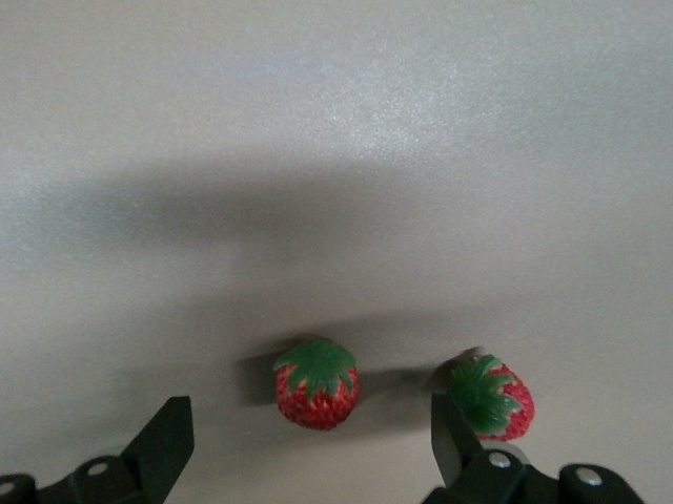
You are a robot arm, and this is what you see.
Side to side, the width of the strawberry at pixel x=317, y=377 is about 0.030 metres.
